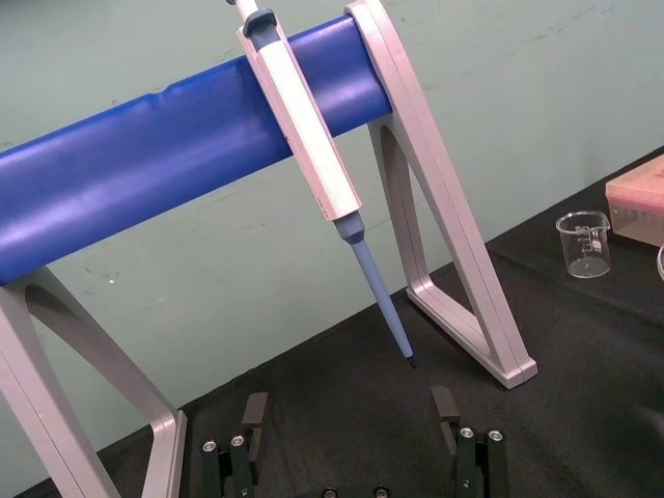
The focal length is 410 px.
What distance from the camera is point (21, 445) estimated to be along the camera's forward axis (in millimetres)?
670

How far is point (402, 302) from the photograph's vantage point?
414 mm

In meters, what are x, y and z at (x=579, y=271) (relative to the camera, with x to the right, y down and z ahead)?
(0.200, 0.018, 0.336)

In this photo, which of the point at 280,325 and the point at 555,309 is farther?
the point at 280,325

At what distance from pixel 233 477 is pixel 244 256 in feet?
1.86

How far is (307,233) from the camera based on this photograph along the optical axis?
699mm

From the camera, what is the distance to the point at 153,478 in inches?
12.93

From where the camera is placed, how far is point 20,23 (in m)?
0.53

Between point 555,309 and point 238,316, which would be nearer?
point 555,309

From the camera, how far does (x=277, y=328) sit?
72.3 centimetres

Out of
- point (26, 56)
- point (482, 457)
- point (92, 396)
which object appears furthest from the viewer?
point (92, 396)

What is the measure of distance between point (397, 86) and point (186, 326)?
56.5cm

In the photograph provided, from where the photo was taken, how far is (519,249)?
40.9 centimetres

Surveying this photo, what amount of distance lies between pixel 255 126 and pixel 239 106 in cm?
1.5

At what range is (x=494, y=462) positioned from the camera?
12.5 cm

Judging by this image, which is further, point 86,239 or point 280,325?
point 280,325

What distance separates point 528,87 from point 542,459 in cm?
71.8

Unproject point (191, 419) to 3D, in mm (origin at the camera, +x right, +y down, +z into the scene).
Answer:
(-141, 166, 399)

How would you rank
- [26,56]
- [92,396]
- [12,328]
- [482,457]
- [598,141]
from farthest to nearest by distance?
[598,141] > [92,396] > [26,56] > [12,328] > [482,457]

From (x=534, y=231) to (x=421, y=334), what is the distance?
0.17 meters

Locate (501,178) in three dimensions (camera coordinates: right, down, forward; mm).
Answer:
(317, -134, 783)

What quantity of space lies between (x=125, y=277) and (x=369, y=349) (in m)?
0.45

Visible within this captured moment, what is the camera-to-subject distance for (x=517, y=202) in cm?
80.4
